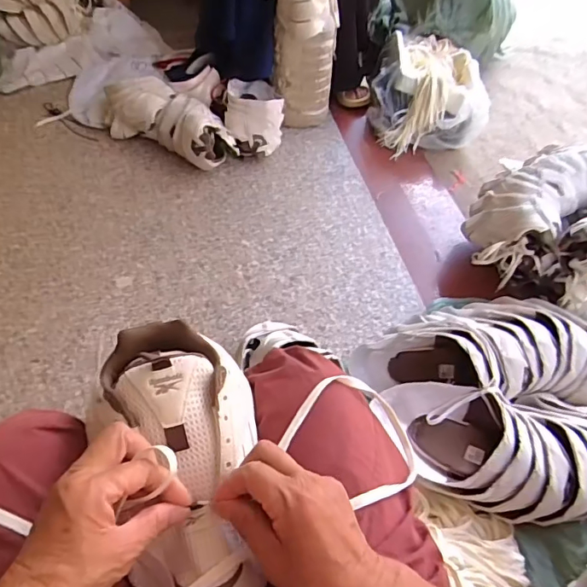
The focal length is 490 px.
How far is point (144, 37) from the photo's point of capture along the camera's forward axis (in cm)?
159.0

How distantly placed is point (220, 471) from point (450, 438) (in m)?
0.533

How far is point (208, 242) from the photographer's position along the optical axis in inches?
44.25

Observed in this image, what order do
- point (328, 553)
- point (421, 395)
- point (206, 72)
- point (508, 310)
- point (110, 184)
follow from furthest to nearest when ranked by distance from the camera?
point (206, 72) → point (110, 184) → point (508, 310) → point (421, 395) → point (328, 553)

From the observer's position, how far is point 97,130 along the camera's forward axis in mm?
1329

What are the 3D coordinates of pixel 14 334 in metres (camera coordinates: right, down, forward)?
(-0.534, 0.078, 0.930)

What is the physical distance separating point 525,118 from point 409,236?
3.060ft

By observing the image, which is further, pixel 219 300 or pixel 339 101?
pixel 339 101

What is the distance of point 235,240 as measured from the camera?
113.6 cm

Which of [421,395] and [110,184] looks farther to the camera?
[110,184]

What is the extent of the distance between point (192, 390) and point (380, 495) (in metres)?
0.170

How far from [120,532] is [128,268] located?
81.5 centimetres

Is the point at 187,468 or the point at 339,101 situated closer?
the point at 187,468

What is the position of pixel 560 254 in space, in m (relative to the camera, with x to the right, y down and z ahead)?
(0.550, -0.080, 1.001)

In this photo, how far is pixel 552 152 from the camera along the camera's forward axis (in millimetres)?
1121

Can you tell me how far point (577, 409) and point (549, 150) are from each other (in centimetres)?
62.8

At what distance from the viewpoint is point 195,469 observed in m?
0.361

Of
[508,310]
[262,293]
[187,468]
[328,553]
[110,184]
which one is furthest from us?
[110,184]

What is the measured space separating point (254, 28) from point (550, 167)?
80.2 centimetres

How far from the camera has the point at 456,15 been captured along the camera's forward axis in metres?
1.553

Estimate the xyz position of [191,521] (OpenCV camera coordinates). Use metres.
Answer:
(-0.075, 0.168, 0.358)

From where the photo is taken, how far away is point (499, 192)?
107.5cm

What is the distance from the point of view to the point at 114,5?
1.679 metres
